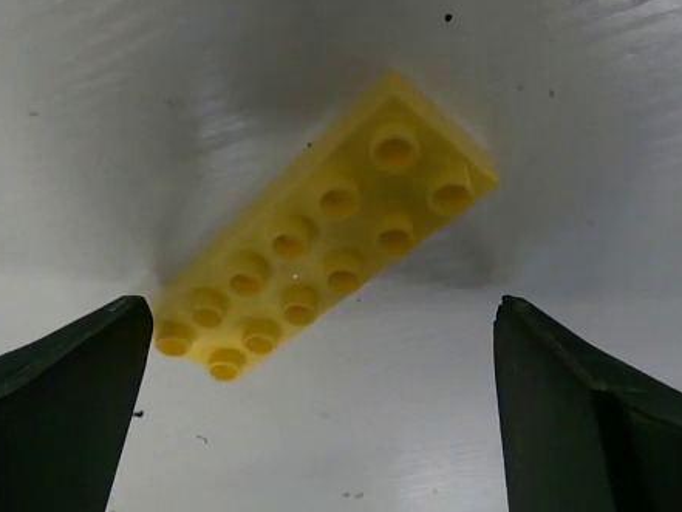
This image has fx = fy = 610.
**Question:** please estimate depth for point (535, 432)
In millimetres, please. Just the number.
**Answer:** 113

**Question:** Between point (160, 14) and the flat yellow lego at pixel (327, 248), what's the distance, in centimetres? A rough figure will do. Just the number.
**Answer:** 6

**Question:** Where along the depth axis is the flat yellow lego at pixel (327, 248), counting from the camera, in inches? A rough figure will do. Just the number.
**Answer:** 5

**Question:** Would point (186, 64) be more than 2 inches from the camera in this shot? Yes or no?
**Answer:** yes

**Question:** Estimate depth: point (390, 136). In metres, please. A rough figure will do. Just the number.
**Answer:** 0.12

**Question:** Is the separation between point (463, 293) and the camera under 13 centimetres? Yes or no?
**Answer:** no

